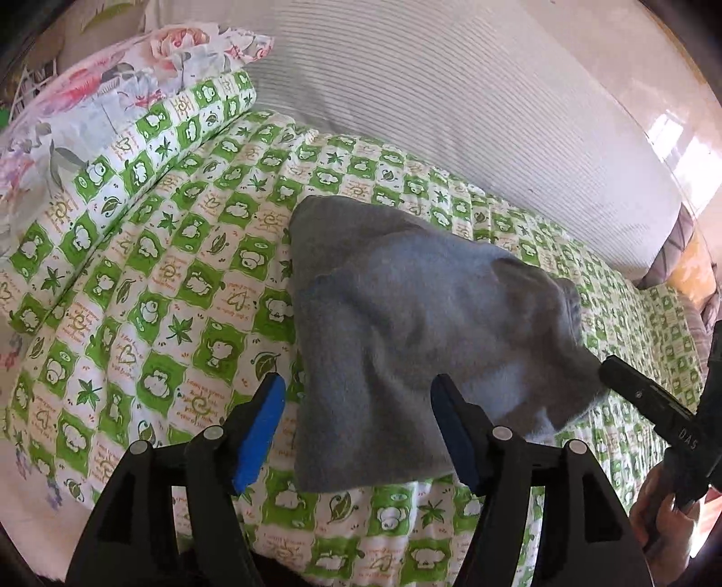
(1) Looking at this photo, is the point at <480, 333> farther from the camera than the point at <319, 158>? Return a boolean.
Solution: False
(2) Range to the point at <392, 527>, in millimetres? Leave out the unit.
Solution: 147
(3) How far from the camera would you say the point at <317, 397> is, in millimetres? Leave out the unit.
Solution: 144
